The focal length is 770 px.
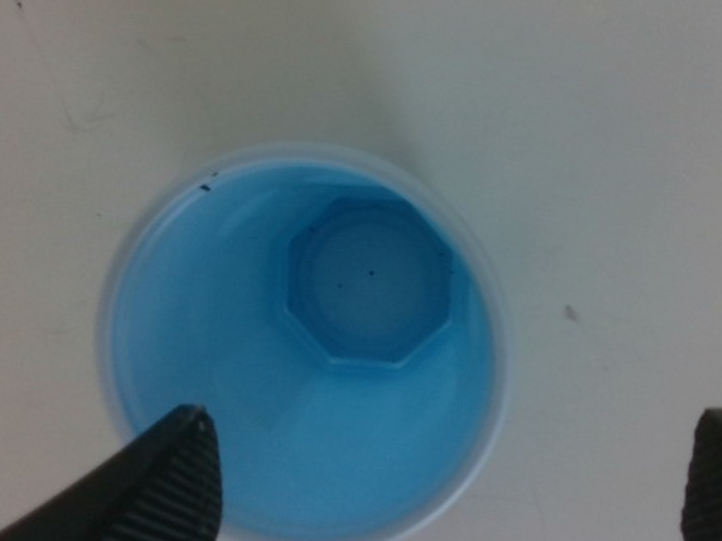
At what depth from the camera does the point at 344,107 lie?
0.674 feet

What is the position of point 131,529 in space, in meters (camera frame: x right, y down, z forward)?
(-0.025, 0.029, 0.089)

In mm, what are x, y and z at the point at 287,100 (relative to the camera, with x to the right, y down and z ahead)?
(-19, -45, 208)

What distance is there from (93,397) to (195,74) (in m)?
0.095

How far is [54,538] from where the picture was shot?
81mm

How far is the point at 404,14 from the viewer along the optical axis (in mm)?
201

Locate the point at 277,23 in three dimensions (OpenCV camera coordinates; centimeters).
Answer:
(-2.2, -6.5, 20.6)

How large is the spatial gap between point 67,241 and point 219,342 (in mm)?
72

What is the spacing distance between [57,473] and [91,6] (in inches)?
5.19

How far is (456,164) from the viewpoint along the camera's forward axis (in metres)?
0.203

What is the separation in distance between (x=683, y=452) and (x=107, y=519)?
165mm

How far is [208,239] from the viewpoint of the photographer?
173mm

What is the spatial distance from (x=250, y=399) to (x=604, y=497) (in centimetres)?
10.2

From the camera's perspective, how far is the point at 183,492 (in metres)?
0.104

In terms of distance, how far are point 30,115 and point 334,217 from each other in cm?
8.9

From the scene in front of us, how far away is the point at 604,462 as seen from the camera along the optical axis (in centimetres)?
20.7

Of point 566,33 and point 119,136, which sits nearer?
point 566,33

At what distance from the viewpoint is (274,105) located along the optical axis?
0.683 feet

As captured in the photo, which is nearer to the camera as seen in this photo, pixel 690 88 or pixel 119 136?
pixel 690 88

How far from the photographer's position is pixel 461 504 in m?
0.215

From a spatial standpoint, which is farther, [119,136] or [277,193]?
[119,136]
